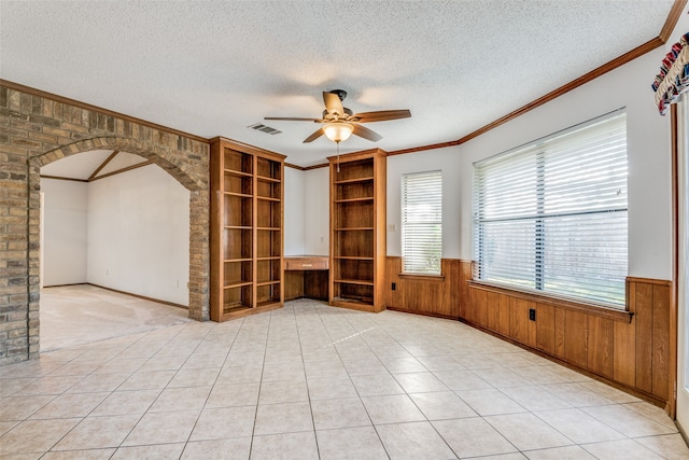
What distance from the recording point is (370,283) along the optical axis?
523 centimetres

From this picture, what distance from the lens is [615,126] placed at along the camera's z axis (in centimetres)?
265

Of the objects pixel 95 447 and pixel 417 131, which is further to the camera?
pixel 417 131

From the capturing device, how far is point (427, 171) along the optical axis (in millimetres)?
5020

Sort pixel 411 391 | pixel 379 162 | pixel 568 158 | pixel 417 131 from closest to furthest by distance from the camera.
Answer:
1. pixel 411 391
2. pixel 568 158
3. pixel 417 131
4. pixel 379 162

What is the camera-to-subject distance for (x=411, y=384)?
2691 mm

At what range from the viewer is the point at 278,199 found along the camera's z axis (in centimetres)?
560

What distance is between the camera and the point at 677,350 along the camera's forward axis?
2115mm

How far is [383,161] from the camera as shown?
536cm

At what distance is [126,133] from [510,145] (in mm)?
4541

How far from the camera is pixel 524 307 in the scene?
349 centimetres

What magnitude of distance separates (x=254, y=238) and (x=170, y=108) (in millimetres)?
2222

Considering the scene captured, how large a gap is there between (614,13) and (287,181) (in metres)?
5.07

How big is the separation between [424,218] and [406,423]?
3.43m

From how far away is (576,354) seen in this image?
2918mm

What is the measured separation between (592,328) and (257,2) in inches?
142

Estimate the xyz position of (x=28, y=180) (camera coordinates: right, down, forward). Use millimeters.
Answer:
(-3082, -483, 3090)

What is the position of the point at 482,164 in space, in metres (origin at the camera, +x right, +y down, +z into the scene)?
(1.87, -0.89, 4.29)

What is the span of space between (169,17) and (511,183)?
144 inches

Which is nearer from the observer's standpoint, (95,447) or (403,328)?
(95,447)

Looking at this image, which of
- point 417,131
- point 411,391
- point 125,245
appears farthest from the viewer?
point 125,245

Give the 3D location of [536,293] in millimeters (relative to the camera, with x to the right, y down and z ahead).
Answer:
(2026, 670, 3340)
